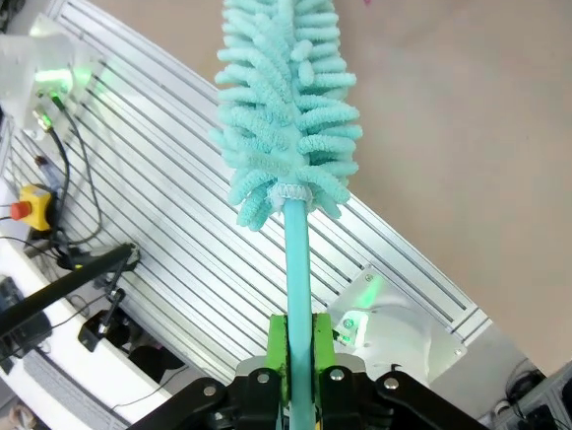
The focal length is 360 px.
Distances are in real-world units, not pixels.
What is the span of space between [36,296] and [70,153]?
0.38 metres

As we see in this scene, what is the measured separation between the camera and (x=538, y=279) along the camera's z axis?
349mm

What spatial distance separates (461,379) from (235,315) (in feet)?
4.06

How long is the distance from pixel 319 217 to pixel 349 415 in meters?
0.46

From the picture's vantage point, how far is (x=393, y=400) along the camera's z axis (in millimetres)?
89

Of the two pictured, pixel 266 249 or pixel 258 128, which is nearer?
pixel 258 128

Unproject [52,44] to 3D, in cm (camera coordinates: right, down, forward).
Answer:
(-42.2, -31.6, 49.9)

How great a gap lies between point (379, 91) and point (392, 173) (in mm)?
86

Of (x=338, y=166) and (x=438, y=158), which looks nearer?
(x=338, y=166)

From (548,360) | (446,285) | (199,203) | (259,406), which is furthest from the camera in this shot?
(199,203)

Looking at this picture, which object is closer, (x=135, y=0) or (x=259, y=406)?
(x=259, y=406)

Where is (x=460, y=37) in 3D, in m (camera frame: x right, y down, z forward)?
(0.180, -0.184, 0.306)

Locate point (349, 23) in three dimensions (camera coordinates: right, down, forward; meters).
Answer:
(0.067, -0.198, 0.329)

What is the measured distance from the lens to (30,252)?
0.64 meters

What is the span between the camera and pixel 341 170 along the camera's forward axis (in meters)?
0.14

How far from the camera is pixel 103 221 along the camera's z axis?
0.63 m

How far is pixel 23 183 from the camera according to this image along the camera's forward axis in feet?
2.16

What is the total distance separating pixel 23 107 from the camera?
1.633ft

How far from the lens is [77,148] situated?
0.60 m

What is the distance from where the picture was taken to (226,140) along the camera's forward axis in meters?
0.14

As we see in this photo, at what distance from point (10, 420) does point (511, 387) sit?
1.99 meters

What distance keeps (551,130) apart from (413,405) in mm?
367

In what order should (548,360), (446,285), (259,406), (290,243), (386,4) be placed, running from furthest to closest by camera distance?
(446,285) > (548,360) > (386,4) > (290,243) > (259,406)
